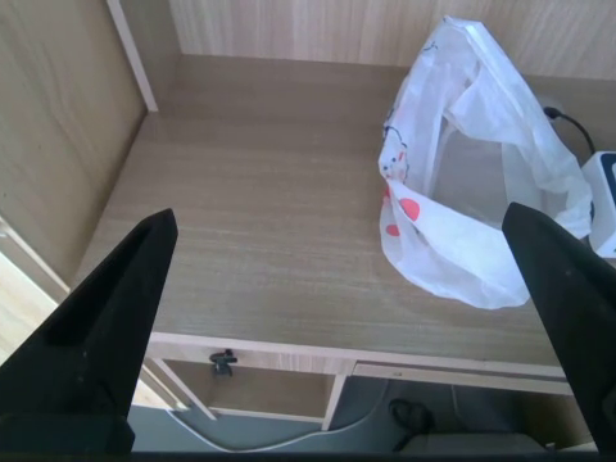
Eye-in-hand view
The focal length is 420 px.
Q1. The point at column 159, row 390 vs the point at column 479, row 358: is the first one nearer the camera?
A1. nope

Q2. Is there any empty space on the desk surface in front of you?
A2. Yes, much of the desk surface is clear.

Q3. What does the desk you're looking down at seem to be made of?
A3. Wood or wood-look board

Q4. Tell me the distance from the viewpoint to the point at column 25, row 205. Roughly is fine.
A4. 39 cm

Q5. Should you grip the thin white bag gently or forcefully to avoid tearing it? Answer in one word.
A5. Gently

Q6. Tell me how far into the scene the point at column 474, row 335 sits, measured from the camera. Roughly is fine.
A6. 42 cm

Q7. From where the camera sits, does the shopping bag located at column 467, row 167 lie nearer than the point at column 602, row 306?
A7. nope

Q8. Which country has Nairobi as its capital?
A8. Nairobi is the capital of Kenya.

